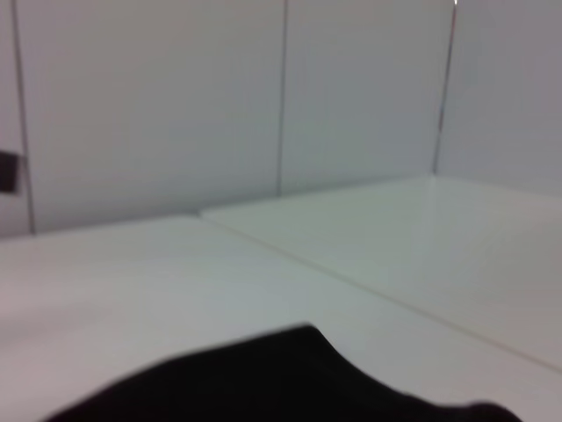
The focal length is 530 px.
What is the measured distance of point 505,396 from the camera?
0.368 metres

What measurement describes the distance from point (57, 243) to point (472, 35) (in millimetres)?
834

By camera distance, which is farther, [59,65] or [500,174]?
[500,174]

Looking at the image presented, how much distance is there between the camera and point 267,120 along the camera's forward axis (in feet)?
2.888

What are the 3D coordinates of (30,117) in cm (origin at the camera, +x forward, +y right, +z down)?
(68.6, -32.6, -12.1)

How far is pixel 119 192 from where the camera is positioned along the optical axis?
2.541 ft

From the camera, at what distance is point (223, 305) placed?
0.503 metres

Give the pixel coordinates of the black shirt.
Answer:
(291, 377)

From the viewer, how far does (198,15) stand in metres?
0.771

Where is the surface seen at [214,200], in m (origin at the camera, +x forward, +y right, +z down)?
(0.865, -0.116, -0.020)

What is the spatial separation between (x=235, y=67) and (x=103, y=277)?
0.406 meters

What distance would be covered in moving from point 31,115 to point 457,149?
0.794m

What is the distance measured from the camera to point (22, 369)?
385 mm

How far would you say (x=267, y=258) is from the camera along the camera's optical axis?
642mm

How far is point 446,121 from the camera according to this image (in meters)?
1.111

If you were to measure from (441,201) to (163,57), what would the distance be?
548 mm

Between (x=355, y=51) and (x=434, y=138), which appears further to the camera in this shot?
(x=434, y=138)

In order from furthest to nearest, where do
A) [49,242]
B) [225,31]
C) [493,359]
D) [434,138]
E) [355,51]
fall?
[434,138] > [355,51] > [225,31] > [49,242] > [493,359]
